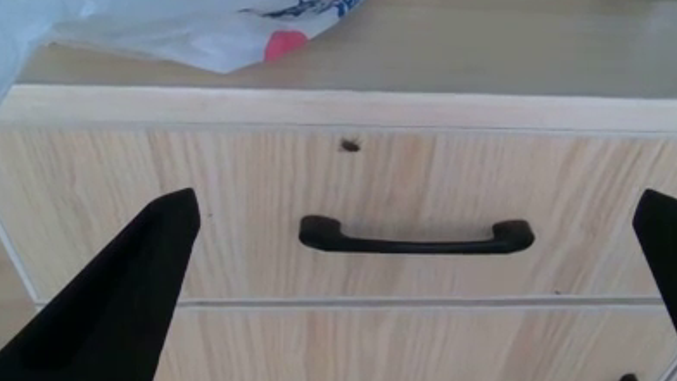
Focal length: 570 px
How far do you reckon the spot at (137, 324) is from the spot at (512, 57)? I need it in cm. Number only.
25.5
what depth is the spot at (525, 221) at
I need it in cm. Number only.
31.8
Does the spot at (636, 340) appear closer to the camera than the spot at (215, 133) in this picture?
no
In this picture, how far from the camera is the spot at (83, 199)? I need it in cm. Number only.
30.9
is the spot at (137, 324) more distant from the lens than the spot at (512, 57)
no
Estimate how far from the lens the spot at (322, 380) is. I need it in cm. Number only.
41.8
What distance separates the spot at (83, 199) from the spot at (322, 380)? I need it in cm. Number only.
21.3
